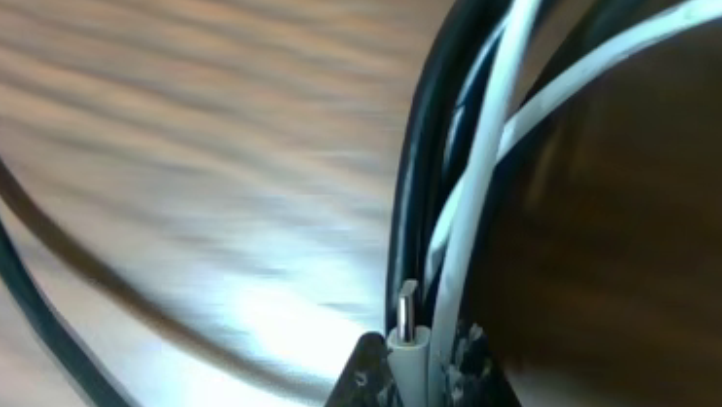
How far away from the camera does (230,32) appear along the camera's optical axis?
110mm

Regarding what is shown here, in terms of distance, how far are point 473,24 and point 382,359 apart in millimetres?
49

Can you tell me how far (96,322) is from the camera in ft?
0.42

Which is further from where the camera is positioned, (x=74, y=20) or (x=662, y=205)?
(x=74, y=20)

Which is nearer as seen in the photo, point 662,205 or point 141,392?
point 662,205

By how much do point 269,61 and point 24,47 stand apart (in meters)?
0.05

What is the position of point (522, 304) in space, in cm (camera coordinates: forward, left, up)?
(10.2, -2.6, -1.6)

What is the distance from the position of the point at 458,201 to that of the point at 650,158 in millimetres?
31

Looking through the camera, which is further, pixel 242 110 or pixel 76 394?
pixel 76 394

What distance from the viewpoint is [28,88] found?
125 millimetres

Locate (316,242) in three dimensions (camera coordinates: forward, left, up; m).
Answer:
(0.112, 0.008, -0.007)

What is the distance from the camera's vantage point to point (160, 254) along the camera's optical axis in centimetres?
12.2

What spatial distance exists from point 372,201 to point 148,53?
49 millimetres

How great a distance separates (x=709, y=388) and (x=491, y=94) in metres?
0.06

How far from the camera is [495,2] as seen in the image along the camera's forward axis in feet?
0.29

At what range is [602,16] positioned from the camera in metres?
0.09

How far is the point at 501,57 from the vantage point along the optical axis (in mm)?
83

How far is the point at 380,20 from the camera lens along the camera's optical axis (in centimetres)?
10.2

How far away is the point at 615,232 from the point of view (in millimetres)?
96

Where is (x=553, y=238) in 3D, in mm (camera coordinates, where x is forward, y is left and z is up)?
(99, -31, -6)

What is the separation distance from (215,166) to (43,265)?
44 mm
